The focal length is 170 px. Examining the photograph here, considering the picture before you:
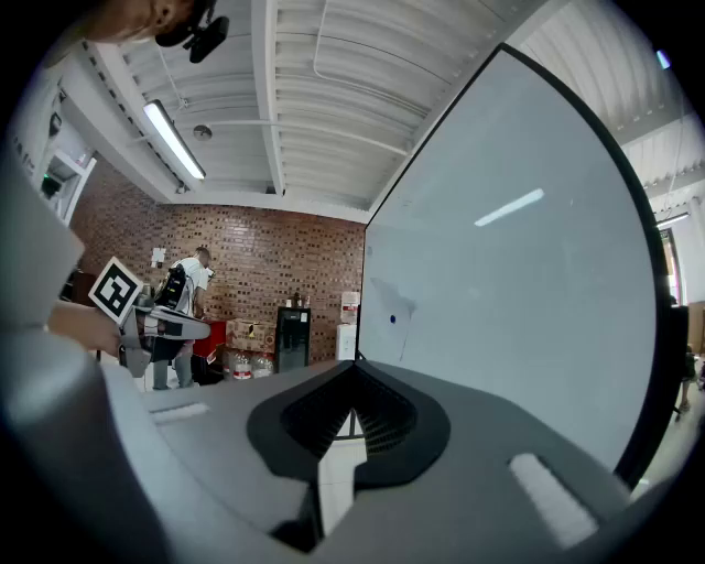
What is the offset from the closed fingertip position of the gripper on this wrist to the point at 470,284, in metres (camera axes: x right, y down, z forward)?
(0.238, -0.044, 0.184)

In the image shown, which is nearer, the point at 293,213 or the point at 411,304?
the point at 411,304

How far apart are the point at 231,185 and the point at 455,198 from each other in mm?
2798

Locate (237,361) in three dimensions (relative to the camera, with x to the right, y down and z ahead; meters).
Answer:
(-1.344, 0.941, 1.582)

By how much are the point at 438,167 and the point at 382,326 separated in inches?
24.65

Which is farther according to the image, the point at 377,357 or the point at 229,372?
the point at 229,372

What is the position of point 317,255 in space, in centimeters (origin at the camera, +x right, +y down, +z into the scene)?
(-47.3, -33.2, 213.8)

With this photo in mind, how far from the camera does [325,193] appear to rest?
84.91 inches

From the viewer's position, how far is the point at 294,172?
1801mm

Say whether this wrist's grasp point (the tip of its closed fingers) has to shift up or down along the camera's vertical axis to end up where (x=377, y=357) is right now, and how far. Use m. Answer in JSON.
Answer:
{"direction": "down", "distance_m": 0.308}

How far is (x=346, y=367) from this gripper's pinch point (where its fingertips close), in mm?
13

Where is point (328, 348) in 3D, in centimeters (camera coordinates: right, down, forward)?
(-33.6, 91.4, 212.2)

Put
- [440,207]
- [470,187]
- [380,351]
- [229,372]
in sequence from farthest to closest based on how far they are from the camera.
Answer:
[229,372] → [380,351] → [440,207] → [470,187]

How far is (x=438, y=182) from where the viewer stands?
395 mm

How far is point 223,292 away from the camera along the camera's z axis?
184.2 centimetres

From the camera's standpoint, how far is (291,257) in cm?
206.3

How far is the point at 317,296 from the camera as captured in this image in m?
2.121

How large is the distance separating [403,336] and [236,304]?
85.02 inches

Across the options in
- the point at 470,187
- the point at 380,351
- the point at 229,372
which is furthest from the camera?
the point at 229,372

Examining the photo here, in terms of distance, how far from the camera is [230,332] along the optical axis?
1595 millimetres

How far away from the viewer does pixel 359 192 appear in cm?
208.8

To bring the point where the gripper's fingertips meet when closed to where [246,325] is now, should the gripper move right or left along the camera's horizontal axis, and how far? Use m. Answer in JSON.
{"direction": "left", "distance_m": 1.192}

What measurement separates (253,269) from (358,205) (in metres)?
1.656

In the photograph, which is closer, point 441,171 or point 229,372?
point 441,171

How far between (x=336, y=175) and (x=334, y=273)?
1.238m

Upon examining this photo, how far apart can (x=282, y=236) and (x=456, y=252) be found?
2.128 m

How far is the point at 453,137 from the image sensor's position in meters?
0.315
